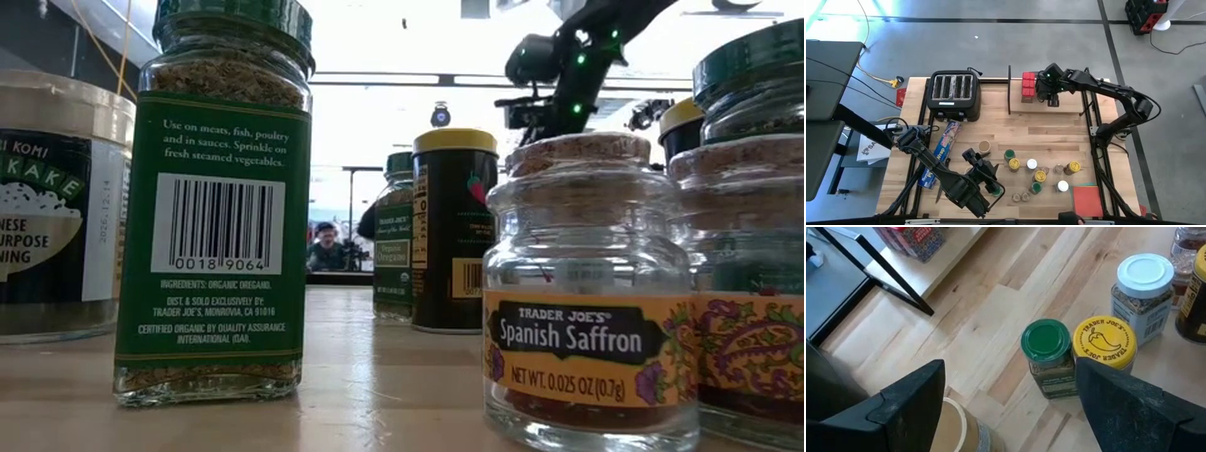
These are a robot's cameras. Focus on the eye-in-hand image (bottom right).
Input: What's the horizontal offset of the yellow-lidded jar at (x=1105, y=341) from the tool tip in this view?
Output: right 3.6 inches
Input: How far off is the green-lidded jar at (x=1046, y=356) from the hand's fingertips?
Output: 5.2 inches
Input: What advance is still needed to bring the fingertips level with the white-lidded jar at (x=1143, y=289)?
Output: 5.2 inches
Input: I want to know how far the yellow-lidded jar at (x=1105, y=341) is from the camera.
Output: 8.6 inches
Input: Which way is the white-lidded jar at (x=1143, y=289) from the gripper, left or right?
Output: right
